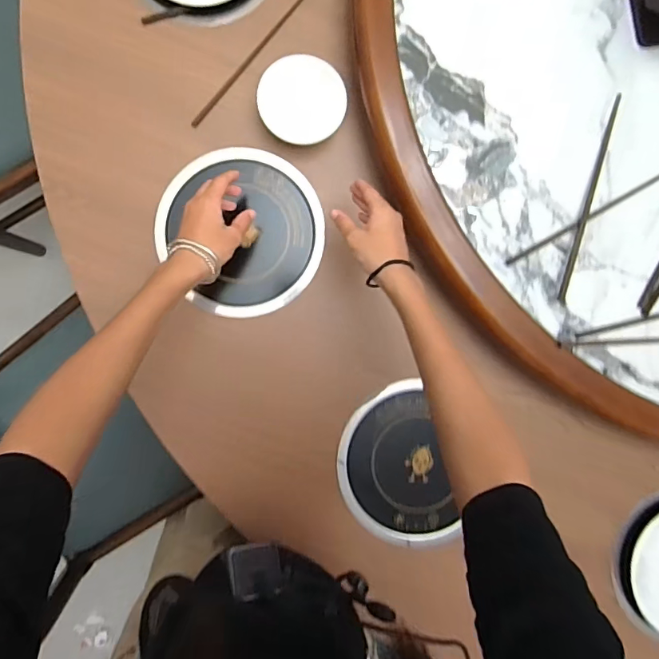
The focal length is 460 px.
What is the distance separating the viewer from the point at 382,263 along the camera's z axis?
18.73 inches

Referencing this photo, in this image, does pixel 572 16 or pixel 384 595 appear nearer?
pixel 572 16

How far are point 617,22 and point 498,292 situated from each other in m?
0.388

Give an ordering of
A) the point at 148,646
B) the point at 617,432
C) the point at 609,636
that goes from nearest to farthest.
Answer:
the point at 609,636, the point at 148,646, the point at 617,432

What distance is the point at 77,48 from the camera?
56.1 cm

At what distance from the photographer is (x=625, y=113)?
0.601 m

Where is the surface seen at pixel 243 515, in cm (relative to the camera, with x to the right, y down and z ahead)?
(-12.1, 25.1, 67.3)

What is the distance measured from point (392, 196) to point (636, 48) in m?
0.370

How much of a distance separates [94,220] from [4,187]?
0.499 m

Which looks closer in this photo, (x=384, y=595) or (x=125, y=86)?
(x=125, y=86)

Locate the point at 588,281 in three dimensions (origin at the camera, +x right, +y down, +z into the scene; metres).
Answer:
(0.333, -0.067, 0.604)

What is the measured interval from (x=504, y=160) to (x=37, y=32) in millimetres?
631

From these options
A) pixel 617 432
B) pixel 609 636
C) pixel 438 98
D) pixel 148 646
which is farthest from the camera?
pixel 617 432

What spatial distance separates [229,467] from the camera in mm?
661

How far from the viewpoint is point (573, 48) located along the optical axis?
1.887 feet

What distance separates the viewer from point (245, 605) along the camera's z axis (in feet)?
1.459

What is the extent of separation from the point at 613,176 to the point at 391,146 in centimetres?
29.6

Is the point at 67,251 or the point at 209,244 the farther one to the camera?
the point at 67,251

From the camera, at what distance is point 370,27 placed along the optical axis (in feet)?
1.753

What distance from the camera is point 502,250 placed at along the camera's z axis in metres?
0.582

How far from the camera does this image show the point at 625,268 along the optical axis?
0.605 m

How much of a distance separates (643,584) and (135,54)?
1028 mm

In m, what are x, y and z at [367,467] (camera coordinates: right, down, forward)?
(0.052, 0.185, 0.670)
